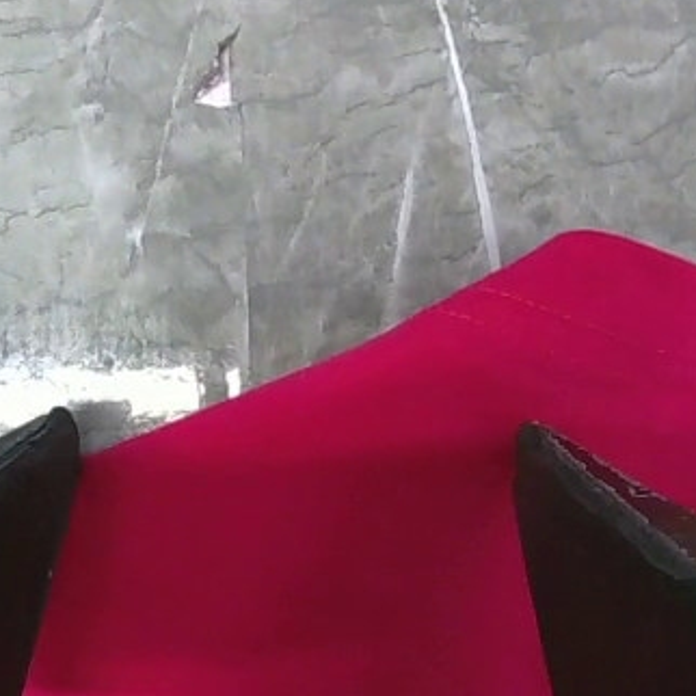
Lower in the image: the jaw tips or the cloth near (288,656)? the cloth near (288,656)
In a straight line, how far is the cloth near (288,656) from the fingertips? 38 millimetres
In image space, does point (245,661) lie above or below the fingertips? below
